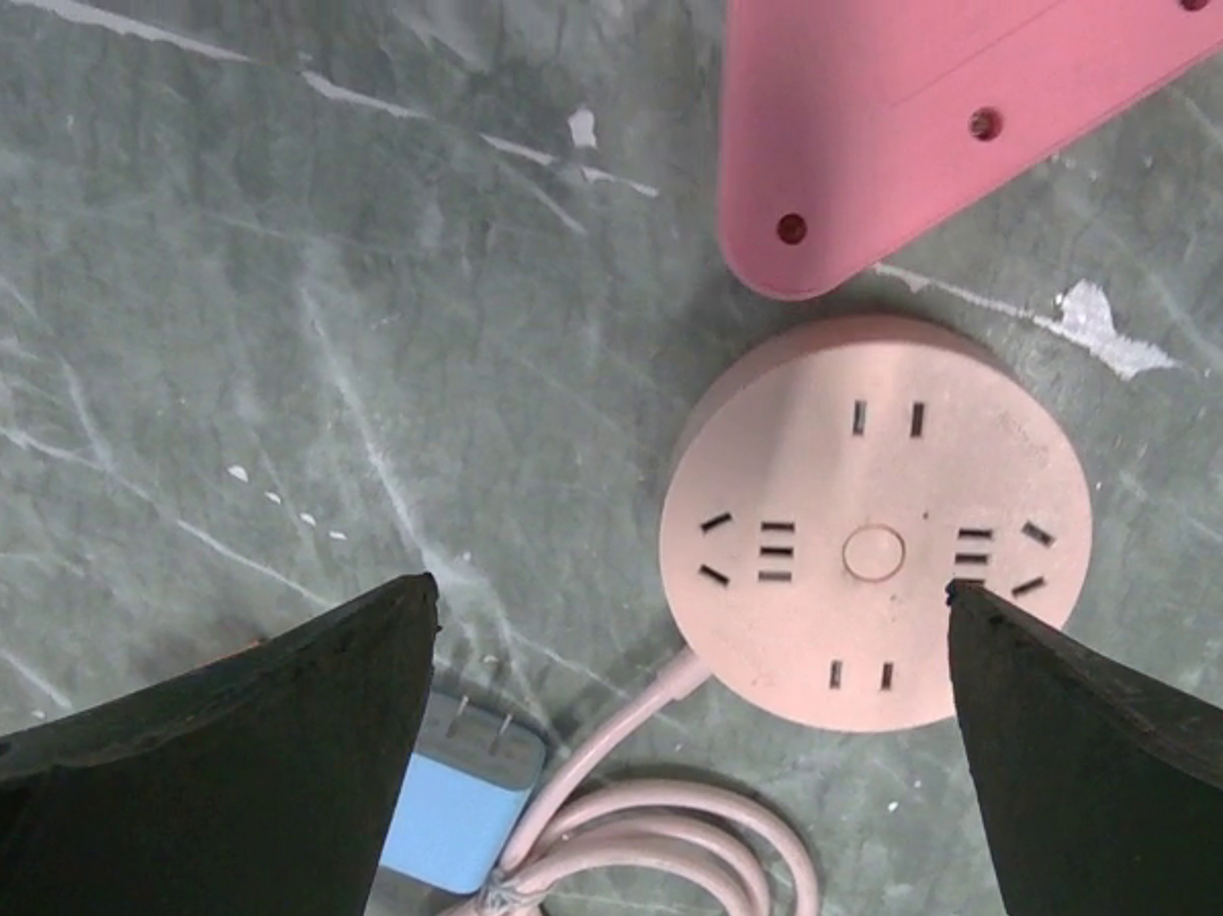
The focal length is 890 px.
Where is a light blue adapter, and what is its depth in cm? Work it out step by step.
Pixel: (463, 808)
Endpoints: (430, 883), (495, 711)
Size in pixels = sqrt((495 - 430)**2 + (883 - 711)**2) = 184 px
True size ~ 5.1 cm
Distance = focal length * true size / size in pixels = 890 * 5.1 / 184 = 24.7 cm
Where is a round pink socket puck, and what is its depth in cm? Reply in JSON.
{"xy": [876, 553], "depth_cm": 20.6}
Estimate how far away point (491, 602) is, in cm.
24.6
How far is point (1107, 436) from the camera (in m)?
0.22
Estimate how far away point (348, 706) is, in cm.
11.6
